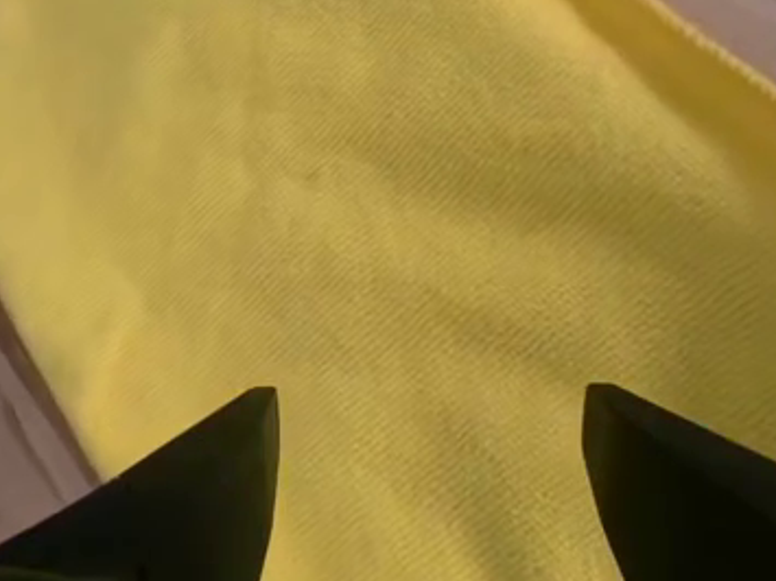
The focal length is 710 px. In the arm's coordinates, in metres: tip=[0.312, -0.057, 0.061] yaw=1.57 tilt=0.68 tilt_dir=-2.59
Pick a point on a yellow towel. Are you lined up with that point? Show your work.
Yellow towel: pixel (350, 162)
Spot straight below the gripper: (526, 426)
Offset right in the image ≈ -0.046 m
Offset up in the image ≈ 0.074 m
Image right, in the arm's axes = (cos(yaw), sin(yaw)) = (cos(1.57), sin(1.57)) = (0.001, 1.000)
Image up, in the arm's axes = (-sin(yaw), cos(yaw)) = (-1.000, 0.001)
Move = offset right × image right + offset up × image up = -0.046 × (0.001, 1.000) + 0.074 × (-1.000, 0.001) = (-0.074, -0.046) m
Target = tip + move = (0.312, -0.057) + (-0.074, -0.046) = (0.238, -0.103) m
Distance to move = √((-0.074)² + (-0.046)²) = 0.087 m
Lined up (within 0.02 m)? 0.087 ≥ 0.02, so no
